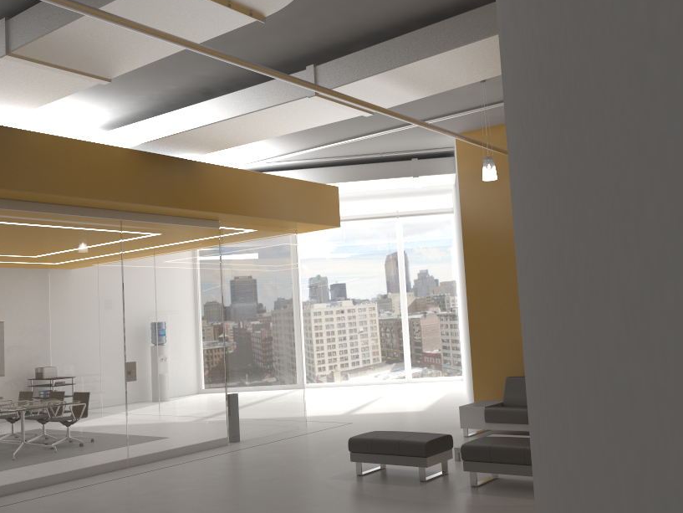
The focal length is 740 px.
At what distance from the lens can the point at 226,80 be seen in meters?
8.55

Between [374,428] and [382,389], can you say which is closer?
[374,428]

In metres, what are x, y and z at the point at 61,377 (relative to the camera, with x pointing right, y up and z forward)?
(-3.31, -1.44, 8.86)

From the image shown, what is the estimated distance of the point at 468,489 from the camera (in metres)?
7.07

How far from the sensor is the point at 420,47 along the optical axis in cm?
687

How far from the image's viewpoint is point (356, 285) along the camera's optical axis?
778 inches

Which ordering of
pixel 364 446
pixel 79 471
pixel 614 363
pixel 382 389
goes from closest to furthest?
pixel 614 363
pixel 364 446
pixel 79 471
pixel 382 389

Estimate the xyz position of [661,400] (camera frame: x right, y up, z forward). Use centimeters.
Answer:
(52, -23, 119)

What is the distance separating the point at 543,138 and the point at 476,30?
15.0ft

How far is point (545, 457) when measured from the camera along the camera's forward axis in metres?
2.80

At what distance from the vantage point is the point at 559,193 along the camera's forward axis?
6.75ft

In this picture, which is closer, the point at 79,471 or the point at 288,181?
the point at 79,471

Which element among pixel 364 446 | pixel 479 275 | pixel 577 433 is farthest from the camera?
pixel 479 275

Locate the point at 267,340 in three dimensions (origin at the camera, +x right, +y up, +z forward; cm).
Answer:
(-115, -131, 1166)

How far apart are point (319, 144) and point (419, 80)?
176 inches

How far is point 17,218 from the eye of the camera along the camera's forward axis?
863 centimetres

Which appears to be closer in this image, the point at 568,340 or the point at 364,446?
the point at 568,340

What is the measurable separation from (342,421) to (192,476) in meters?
4.40

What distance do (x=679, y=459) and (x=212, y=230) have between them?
10.2 metres

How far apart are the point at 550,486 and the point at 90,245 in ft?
25.5

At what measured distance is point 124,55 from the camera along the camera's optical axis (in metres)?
6.58

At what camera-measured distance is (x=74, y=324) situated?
29.8 feet

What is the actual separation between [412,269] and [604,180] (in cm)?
1816
